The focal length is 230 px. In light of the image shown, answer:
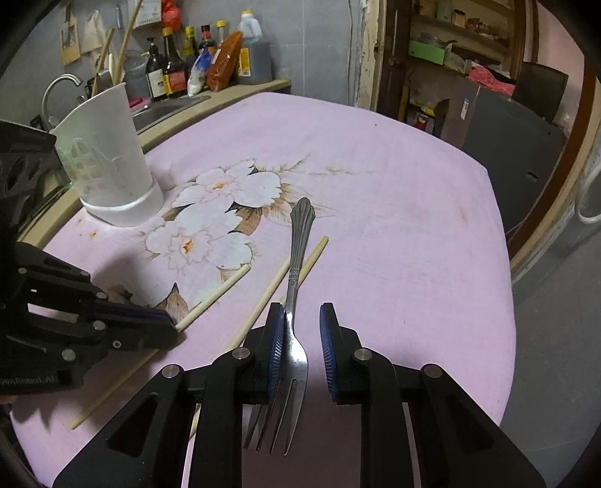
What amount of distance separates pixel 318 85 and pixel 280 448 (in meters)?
0.742

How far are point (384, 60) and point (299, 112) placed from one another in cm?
43.9

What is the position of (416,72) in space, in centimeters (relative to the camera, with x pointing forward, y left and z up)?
(115.8, -87.5, 131.9)

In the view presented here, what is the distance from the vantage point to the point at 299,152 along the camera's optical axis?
24.1 cm

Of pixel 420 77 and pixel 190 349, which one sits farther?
pixel 420 77

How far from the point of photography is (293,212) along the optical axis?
0.186 m

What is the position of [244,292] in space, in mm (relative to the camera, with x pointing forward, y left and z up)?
(141, 34, -27)

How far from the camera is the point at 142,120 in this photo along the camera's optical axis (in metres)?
0.548

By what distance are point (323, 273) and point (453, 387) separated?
0.346ft

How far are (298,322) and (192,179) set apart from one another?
0.617 feet

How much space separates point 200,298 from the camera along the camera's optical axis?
5.48 inches

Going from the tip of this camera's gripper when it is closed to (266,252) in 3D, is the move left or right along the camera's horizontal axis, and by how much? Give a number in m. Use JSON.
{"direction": "left", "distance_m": 0.024}

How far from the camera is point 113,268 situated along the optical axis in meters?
0.148

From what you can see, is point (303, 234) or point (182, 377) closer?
point (182, 377)

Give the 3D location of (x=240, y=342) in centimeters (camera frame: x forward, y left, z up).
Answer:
(12.2, 3.3, -5.2)

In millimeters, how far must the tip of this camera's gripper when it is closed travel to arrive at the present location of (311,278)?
27

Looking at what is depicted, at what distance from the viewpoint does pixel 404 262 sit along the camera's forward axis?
0.496ft

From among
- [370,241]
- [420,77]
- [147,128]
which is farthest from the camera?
[420,77]

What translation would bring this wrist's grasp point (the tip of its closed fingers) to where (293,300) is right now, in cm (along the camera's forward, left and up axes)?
(0.7, 0.4, 0.6)

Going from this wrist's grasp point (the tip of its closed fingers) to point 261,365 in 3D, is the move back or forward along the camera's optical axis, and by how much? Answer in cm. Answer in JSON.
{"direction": "back", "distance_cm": 5.3}

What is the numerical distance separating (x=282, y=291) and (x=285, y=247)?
1.40 inches

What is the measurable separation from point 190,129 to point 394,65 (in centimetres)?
116.1

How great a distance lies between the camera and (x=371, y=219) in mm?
179

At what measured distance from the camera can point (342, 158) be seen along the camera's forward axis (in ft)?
0.774

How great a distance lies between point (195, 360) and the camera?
113mm

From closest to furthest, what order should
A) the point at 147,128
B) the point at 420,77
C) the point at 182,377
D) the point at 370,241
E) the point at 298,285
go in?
the point at 182,377 < the point at 298,285 < the point at 370,241 < the point at 147,128 < the point at 420,77

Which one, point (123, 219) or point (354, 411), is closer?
point (354, 411)
